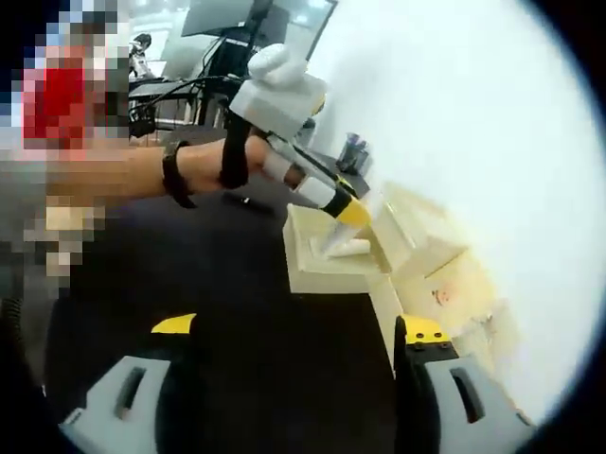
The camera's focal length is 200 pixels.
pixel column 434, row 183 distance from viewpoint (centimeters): 42
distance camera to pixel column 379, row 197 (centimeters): 33
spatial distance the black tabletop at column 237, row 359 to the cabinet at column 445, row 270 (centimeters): 35
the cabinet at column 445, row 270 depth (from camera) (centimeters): 28
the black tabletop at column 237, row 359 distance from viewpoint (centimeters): 17
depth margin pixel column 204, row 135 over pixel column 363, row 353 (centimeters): 30
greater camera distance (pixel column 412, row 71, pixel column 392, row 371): pixel column 412, row 71
